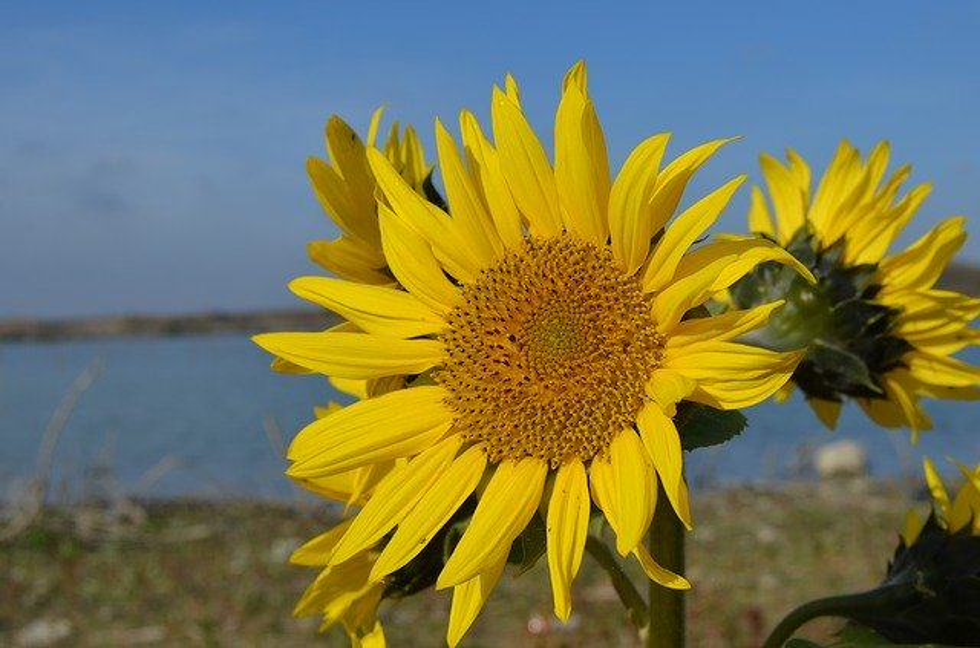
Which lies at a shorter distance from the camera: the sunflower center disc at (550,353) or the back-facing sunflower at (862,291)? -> sunflower center disc
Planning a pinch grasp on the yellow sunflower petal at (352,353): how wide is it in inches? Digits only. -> 0.6
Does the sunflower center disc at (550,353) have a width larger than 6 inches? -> No
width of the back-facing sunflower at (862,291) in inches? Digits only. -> 5.0
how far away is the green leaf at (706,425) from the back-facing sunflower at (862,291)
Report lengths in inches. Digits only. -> 9.2
